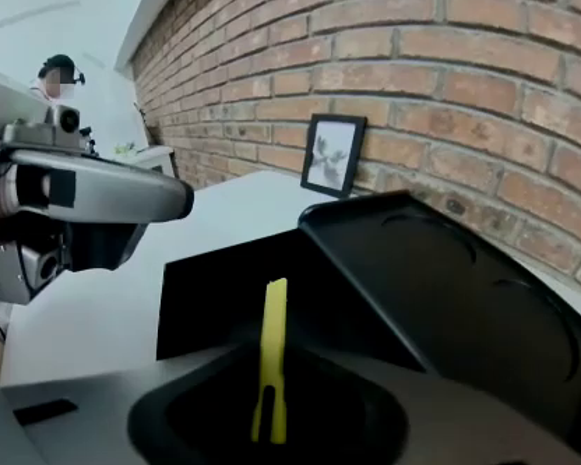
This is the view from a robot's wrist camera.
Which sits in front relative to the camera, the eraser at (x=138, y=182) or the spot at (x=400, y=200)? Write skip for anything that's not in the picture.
skip

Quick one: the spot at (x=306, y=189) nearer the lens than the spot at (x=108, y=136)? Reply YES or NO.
YES.

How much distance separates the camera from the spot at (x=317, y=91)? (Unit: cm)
38.2

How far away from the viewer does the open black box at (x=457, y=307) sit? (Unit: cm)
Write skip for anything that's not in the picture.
10.4

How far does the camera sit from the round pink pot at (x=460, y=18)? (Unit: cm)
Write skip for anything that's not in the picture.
skip

